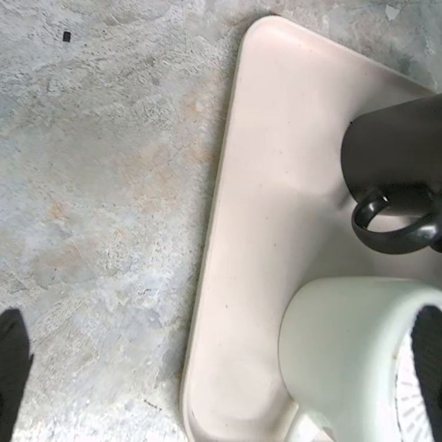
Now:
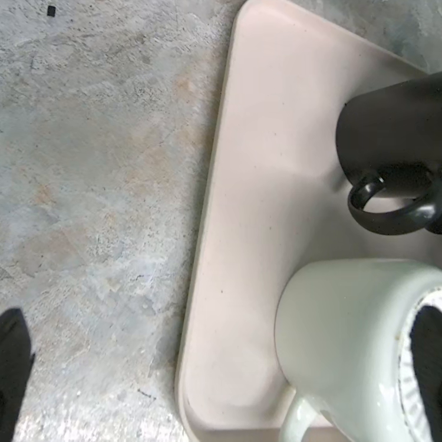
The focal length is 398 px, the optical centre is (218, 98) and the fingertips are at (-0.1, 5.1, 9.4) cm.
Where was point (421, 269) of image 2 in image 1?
[421, 288]
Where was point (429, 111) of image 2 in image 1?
[430, 131]
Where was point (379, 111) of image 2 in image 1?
[383, 130]
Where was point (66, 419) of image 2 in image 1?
[76, 426]
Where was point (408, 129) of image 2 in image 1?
[410, 150]
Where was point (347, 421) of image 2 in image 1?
[347, 438]
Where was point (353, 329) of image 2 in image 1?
[354, 346]
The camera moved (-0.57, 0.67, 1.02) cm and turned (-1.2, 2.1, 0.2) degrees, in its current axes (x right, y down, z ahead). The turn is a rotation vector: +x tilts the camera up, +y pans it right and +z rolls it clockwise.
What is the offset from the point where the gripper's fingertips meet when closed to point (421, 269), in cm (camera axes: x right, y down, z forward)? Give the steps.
In image 1: (421, 288)
Lens distortion: small
Corrected for the turn = (421, 288) rotated by (1.2, -2.1, -0.2) degrees = (402, 274)
Shift in x = 402 - 421 = -19 px
Pixels from centre = 402 - 218 = 184 px
Depth = (focal length * move right - pixels from centre * move ahead) / shift = (398 * (-0.57) - 184 * 1.02) / (-19) = (-226.86 - 187.68) / (-19) = -414.54 / (-19) = 21.8 cm
Right of the camera ≈ 11.2 cm
Down from the camera ≈ 8.7 cm
Offset = (right, down, depth) - fingertips = (11.2, 8.7, 21.8) - (-0.1, 5.1, 9.4) = (11.3, 3.6, 12.4) cm
Between the fingers? no
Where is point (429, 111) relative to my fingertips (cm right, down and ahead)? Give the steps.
In image 1: (430, 131)
Lens distortion: small
Corrected for the turn = (430, 131) rotated by (1.2, -2.1, -0.2) degrees = (411, 121)
Shift in x = 411 - 429 = -18 px
Pixels from centre = 411 - 218 = 193 px
Depth = (focal length * move right - pixels from centre * move ahead) / shift = (398 * (-0.57) - 193 * 1.02) / (-18) = (-226.86 - 196.86) / (-18) = -423.72 / (-18) = 23.5 cm
Right of the camera = (x - centre x) * depth / focal length = (429 - 218) * 23.5 / 398 = 12.5 cm
Down from the camera = (y - centre y) * depth / focal length = (111 - 98) * 23.5 / 398 = 0.8 cm
Offset = (right, down, depth) - fingertips = (12.5, 0.8, 23.5) - (-0.1, 5.1, 9.4) = (12.6, -4.3, 14.1) cm
Between the fingers? no
